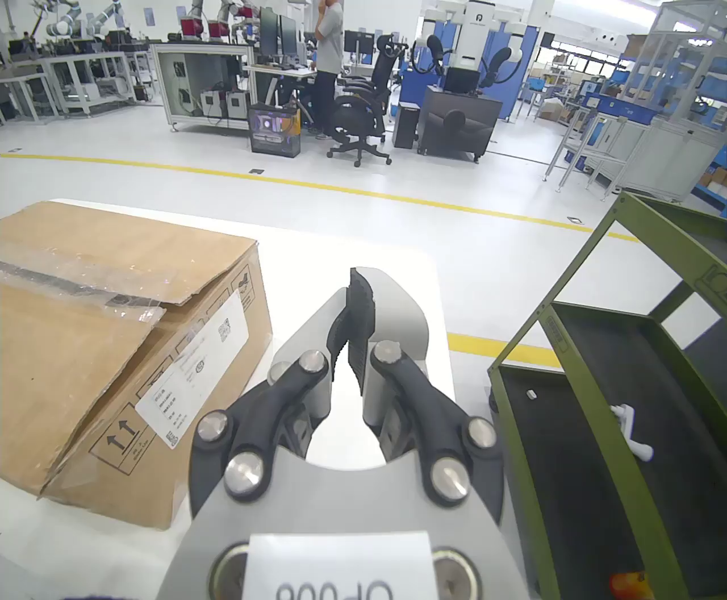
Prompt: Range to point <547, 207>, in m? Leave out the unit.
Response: 2.471

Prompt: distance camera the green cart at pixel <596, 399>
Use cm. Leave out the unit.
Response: 54.5

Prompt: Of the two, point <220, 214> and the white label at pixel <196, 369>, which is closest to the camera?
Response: white label at pixel <196, 369>

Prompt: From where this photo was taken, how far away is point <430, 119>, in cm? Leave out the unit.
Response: 298.4

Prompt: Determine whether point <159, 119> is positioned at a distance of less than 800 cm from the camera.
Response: Yes

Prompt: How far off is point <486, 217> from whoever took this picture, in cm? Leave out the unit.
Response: 218.3

